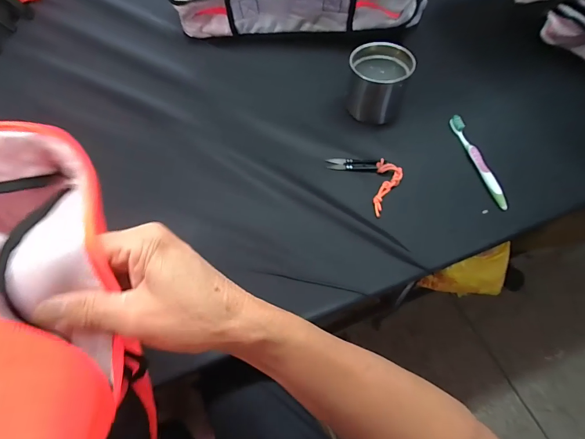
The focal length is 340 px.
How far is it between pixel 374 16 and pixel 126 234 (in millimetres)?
673

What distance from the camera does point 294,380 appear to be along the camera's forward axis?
0.241 m

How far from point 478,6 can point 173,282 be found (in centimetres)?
97.2

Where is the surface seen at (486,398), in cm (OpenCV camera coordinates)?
(64.6, 59.7, 112.2)

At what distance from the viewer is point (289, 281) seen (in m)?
0.529

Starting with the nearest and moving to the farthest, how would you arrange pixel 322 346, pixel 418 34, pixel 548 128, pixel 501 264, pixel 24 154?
1. pixel 322 346
2. pixel 24 154
3. pixel 501 264
4. pixel 548 128
5. pixel 418 34

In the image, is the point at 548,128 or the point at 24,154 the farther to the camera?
the point at 548,128

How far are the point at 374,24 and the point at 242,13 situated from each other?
267mm

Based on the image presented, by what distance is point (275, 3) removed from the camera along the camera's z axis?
67.2cm

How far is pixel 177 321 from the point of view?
7.64 inches

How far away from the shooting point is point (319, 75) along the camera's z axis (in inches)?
28.89

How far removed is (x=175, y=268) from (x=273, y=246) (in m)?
0.353

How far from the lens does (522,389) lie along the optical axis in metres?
1.039

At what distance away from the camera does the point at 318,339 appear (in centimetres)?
23.6

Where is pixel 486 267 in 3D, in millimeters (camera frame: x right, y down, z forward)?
(374, 94, 650)

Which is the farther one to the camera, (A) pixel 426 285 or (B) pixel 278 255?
(A) pixel 426 285

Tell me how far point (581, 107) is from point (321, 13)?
58.6 cm

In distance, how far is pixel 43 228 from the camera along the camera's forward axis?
8.75 inches

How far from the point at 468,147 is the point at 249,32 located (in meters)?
0.499

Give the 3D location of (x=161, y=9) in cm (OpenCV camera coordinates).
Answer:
(-42.0, -67.2, 107.4)

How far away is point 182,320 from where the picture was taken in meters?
0.195

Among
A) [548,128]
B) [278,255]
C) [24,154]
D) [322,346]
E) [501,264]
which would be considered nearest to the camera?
[322,346]

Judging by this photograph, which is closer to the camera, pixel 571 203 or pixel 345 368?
pixel 345 368
